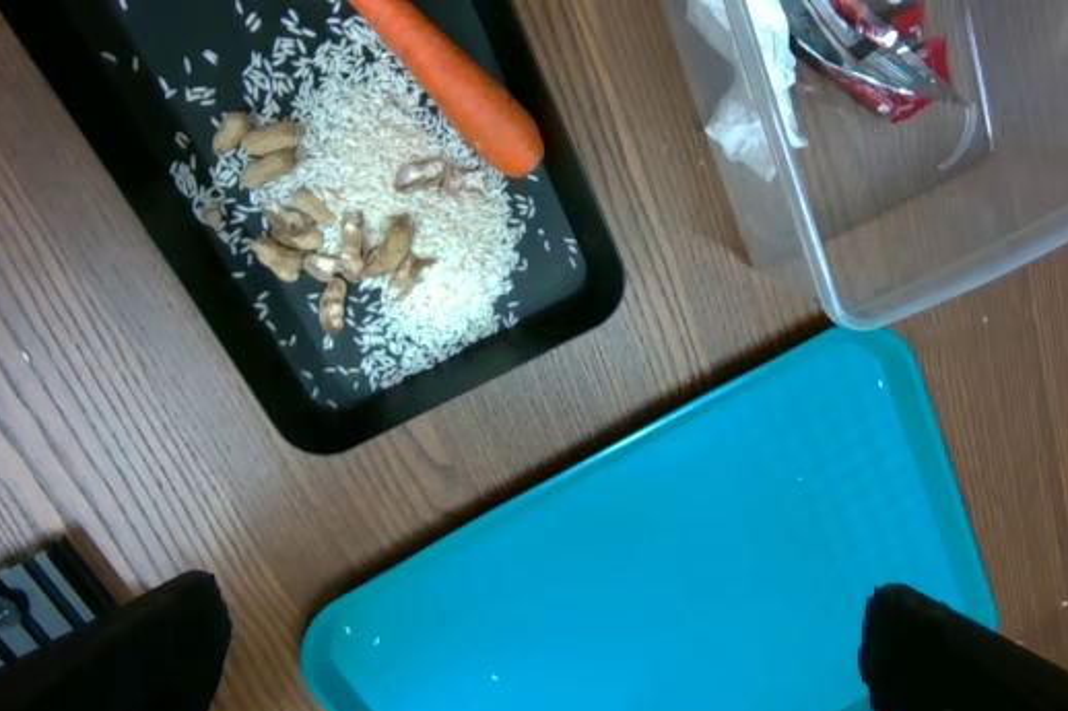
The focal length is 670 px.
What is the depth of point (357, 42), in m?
0.311
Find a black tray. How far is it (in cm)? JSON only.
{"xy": [330, 413], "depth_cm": 36.0}
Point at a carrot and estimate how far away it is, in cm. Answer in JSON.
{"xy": [491, 120], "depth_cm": 31.1}
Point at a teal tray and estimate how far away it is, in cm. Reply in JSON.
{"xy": [638, 608], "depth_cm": 43.2}
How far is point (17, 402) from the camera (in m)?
0.333
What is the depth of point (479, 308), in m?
0.357
